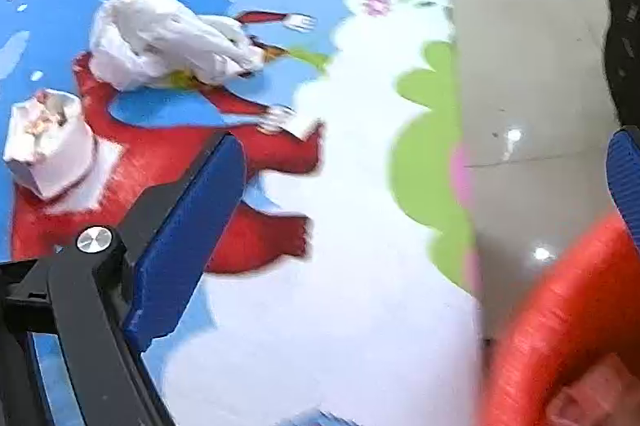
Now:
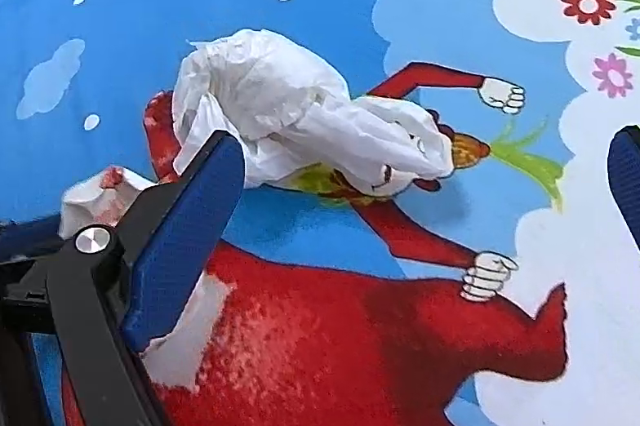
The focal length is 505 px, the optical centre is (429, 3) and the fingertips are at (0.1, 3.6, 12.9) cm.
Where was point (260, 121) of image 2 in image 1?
[140, 36]
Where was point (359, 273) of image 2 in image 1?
[199, 125]
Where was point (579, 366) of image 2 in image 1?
[330, 167]
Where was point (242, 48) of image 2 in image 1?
out of view
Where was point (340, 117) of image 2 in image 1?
[188, 27]
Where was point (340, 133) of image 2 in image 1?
[187, 35]
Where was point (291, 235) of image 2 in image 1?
[162, 111]
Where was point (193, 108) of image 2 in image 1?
[101, 34]
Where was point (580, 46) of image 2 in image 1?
out of view
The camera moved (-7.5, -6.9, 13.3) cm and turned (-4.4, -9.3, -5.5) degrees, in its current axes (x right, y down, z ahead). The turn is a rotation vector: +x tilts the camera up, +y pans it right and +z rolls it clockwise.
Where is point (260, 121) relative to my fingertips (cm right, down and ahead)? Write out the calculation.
Same point in image 1: (140, 36)
Lens distortion: large, but it mostly cancels out here
Corrected for the turn = (140, 36) rotated by (4.4, 9.3, 5.5) degrees = (240, -26)
Disparity in y = -26 - 121 = -147 px
Pixels from centre = -26 - 3 = -29 px
Depth = (focal length * move down - pixels from centre * move ahead) / disparity = (505 * (-6.9) - (-29) * 13.3) / (-147) = (-3484.5 - (-385.7)) / (-147) = -3098.8 / (-147) = 21.1 cm
Right of the camera: about -7.5 cm
Down from the camera: about 5.2 cm
From the fingertips = (right, down, depth) - fingertips = (-7.5, 5.2, 21.1) - (0.1, 3.6, 12.9) = (-7.6, 1.6, 8.2) cm
Would the fingertips close on that exact spot? no
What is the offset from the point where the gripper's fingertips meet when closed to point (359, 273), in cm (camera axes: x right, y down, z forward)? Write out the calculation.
Same point in image 1: (199, 125)
Lens distortion: too large to triangulate
Depth: about 18.6 cm
Right of the camera: about -2.9 cm
Down from the camera: about 11.2 cm
From the fingertips = (right, down, depth) - fingertips = (-2.9, 11.2, 18.6) - (0.1, 3.6, 12.9) = (-3.0, 7.6, 5.7) cm
Would the fingertips close on that exact spot? no
